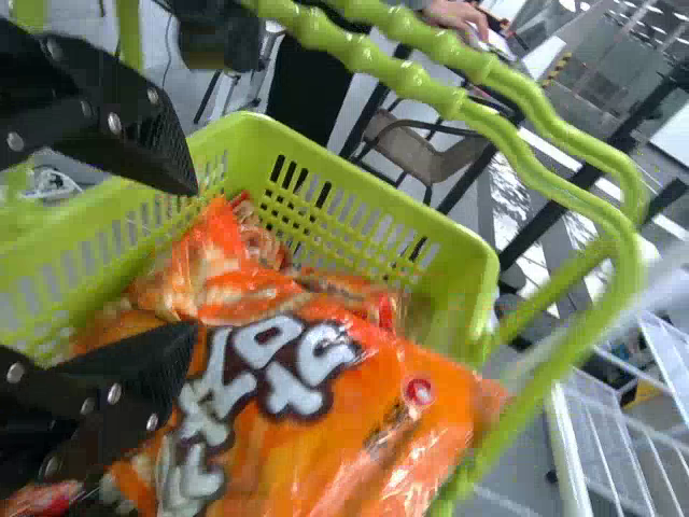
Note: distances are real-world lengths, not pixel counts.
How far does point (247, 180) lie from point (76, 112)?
29.2 cm

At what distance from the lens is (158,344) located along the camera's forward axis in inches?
5.84

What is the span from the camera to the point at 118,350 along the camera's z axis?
0.14 metres

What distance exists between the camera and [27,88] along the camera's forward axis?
0.10 metres

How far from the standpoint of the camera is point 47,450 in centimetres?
10.6

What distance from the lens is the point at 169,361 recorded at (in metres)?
0.15

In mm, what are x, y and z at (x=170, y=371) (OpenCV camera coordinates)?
(-63, 41, 149)

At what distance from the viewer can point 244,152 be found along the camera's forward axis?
0.38 metres

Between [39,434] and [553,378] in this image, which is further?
[553,378]

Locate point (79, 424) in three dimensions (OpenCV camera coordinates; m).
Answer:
(-0.072, 0.045, 0.112)

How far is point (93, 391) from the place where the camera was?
11.5 cm

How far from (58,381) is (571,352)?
176mm

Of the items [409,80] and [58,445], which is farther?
[409,80]

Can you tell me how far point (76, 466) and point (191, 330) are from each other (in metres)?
0.06

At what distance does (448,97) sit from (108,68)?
10.6 cm

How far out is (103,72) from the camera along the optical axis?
4.55 inches

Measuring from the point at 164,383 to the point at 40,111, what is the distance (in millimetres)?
92

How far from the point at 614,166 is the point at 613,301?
55mm

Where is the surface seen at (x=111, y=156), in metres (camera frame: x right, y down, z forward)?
(-0.077, -0.032, 0.136)

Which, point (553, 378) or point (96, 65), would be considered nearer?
point (96, 65)

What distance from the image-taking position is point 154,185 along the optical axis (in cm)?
16.4
